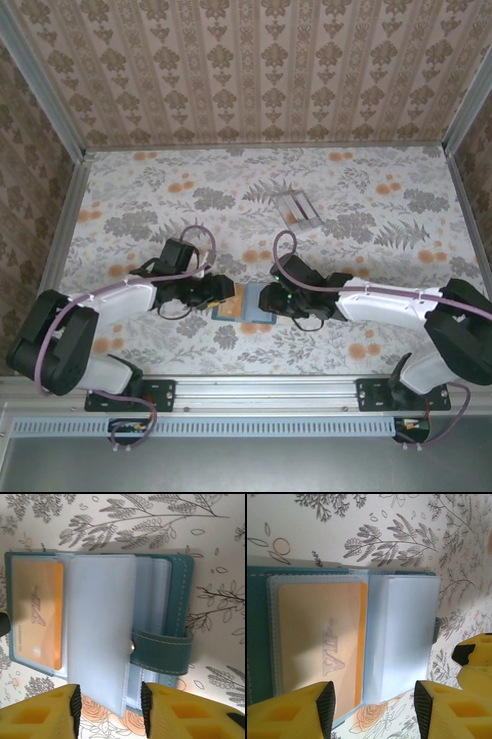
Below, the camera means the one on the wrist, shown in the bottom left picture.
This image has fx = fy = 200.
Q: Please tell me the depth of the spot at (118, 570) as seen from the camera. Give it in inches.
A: 4.2 inches
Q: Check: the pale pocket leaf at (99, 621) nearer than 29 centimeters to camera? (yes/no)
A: yes
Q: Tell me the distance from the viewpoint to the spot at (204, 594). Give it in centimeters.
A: 11.0 centimeters
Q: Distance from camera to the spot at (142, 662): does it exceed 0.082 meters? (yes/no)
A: yes
